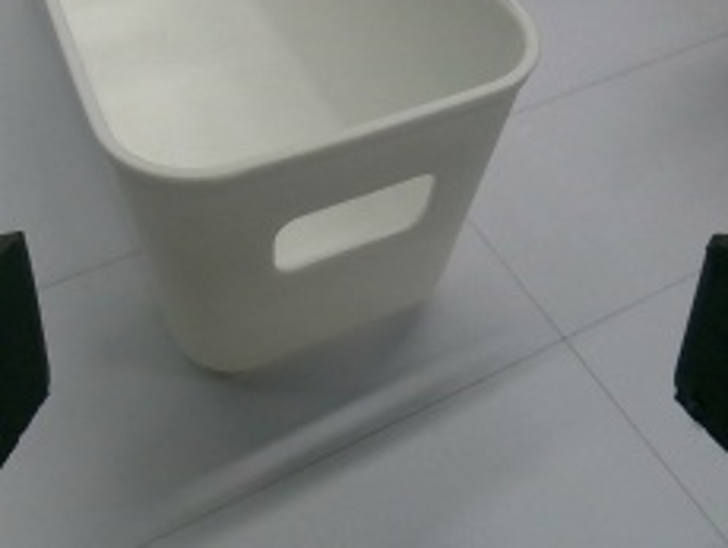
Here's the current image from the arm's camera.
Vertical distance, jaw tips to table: 3.9 inches
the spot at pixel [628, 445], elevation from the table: 0.0 inches
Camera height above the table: 7.5 inches
